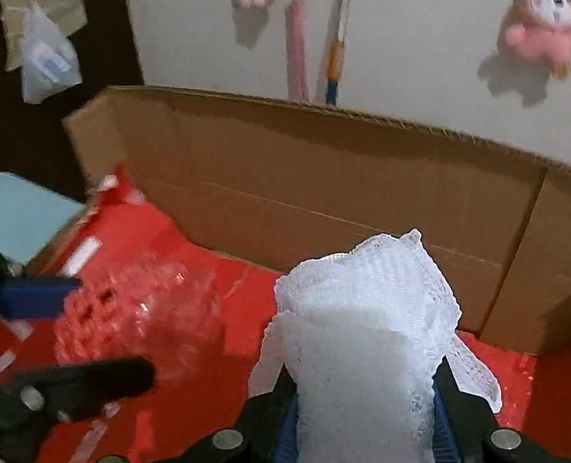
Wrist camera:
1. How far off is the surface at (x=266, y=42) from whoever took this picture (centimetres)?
115.8 centimetres.
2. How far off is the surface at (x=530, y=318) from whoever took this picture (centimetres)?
19.6 centimetres.
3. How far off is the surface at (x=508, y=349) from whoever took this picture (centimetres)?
22.0 centimetres.
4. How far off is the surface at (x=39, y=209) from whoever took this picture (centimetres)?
41.4 centimetres.
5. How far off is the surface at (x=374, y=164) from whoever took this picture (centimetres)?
19.0 centimetres.
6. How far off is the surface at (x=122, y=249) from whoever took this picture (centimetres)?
29.3 centimetres.
